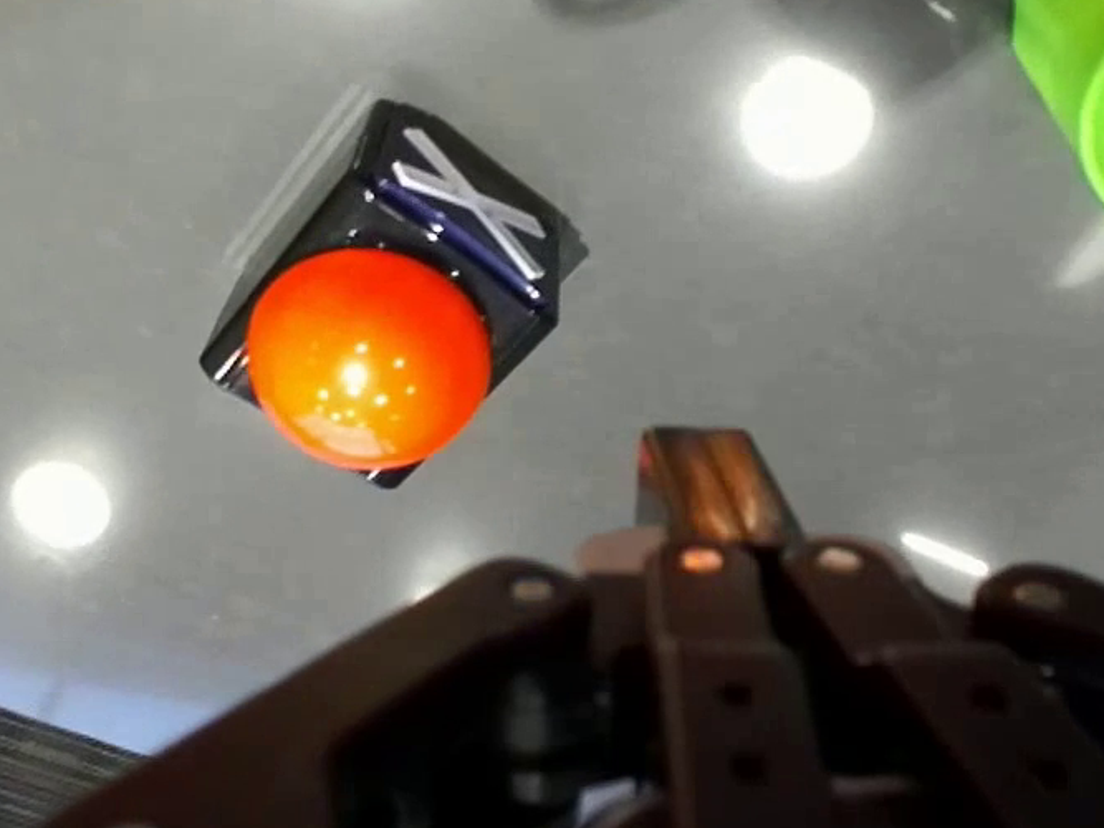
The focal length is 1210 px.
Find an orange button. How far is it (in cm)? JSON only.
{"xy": [364, 343], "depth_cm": 41.4}
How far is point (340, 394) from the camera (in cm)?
41.8
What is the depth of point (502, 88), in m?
0.475
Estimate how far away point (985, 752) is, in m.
0.091
